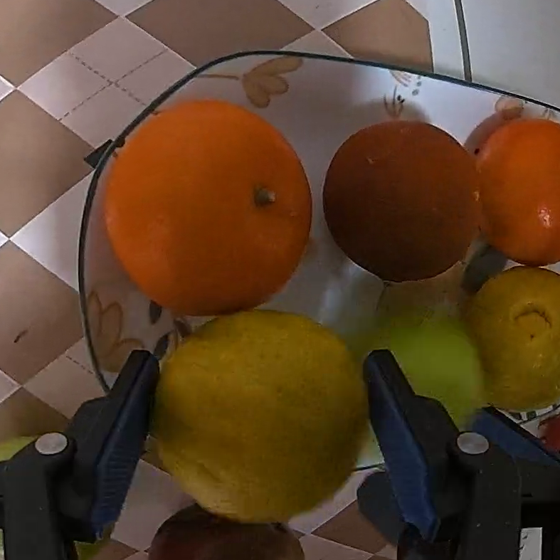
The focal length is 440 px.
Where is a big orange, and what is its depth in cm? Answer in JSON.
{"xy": [208, 203], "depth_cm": 10.5}
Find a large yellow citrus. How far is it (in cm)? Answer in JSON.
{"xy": [261, 413], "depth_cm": 9.4}
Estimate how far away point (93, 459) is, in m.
0.071
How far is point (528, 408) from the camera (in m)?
0.145
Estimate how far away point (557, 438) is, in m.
0.209
